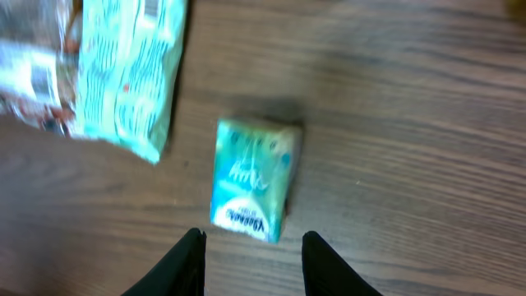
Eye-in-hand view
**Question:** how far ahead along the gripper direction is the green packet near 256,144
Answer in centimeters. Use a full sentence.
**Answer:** Depth-wise, along the approach, the green packet near 256,144 lies in front of the fingers by 5.5 centimeters.

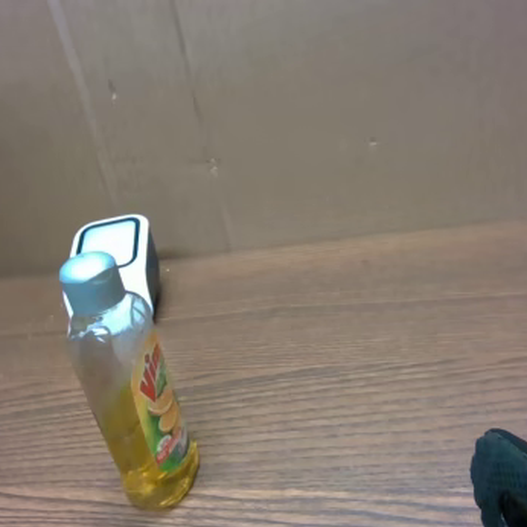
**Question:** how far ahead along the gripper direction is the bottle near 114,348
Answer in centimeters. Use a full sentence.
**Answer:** Depth-wise, along the approach, the bottle near 114,348 lies in front of the fingers by 15.0 centimeters.

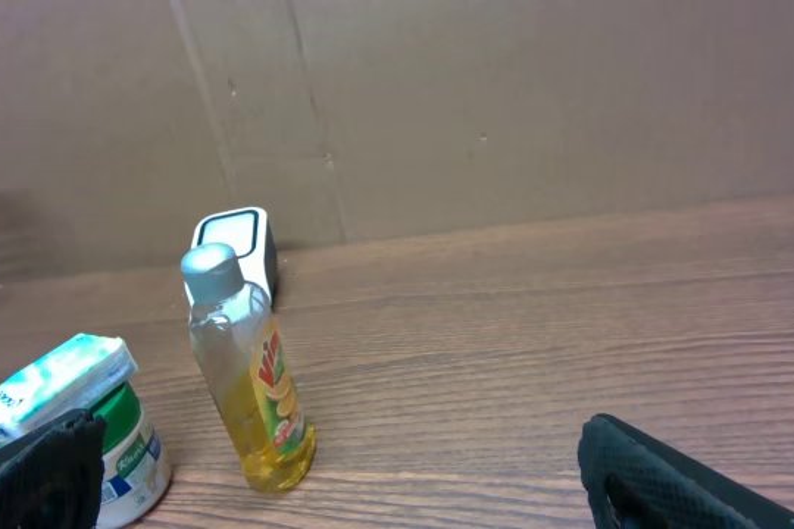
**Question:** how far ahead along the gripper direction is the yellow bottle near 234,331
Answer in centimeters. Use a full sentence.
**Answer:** Depth-wise, along the approach, the yellow bottle near 234,331 lies in front of the fingers by 15.5 centimeters.

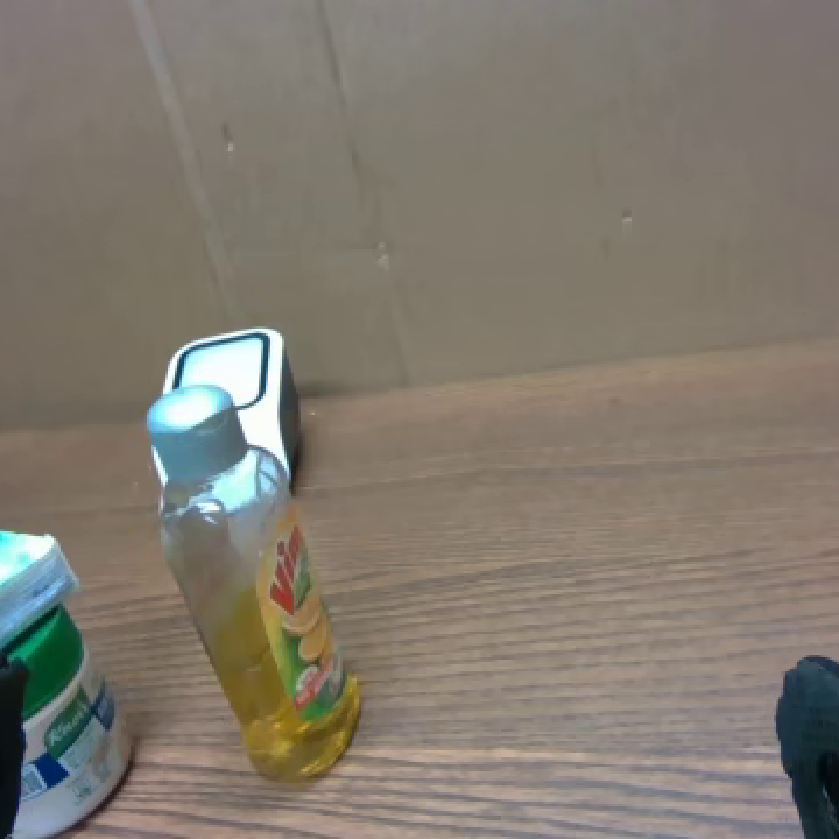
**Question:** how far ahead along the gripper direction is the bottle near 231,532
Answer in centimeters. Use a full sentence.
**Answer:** Depth-wise, along the approach, the bottle near 231,532 lies in front of the fingers by 14.9 centimeters.

